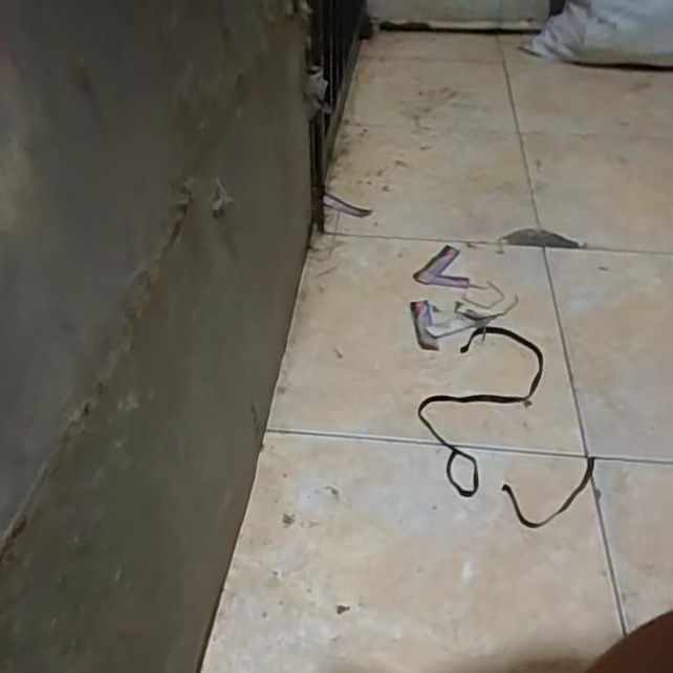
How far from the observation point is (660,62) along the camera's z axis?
63.98 inches

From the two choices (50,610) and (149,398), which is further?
(149,398)

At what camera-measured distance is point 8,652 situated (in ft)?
0.84

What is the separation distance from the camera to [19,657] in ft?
0.86

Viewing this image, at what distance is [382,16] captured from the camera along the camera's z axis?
1.74m

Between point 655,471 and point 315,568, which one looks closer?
point 315,568

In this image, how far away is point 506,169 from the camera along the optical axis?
3.990ft

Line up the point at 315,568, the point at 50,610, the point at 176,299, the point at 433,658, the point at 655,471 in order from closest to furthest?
the point at 50,610 < the point at 176,299 < the point at 433,658 < the point at 315,568 < the point at 655,471

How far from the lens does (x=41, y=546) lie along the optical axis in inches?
10.54

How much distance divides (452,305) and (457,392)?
15.8cm

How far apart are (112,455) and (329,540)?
359mm

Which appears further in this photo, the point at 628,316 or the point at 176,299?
the point at 628,316

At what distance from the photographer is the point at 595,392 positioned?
792 mm

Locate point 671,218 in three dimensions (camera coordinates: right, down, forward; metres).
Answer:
(0.545, -0.192, 1.100)

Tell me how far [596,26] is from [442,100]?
0.47 metres

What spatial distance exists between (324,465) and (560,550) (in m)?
0.24

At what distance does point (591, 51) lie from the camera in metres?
1.62

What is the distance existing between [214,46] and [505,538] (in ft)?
1.62

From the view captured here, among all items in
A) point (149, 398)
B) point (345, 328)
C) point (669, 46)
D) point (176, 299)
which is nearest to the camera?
point (149, 398)

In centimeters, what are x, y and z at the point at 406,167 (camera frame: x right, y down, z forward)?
(12.8, -31.2, 124.4)

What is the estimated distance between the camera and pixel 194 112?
0.42 m

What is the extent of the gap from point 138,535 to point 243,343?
25.9 centimetres

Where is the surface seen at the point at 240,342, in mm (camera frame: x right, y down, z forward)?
(-85, 5, 596)
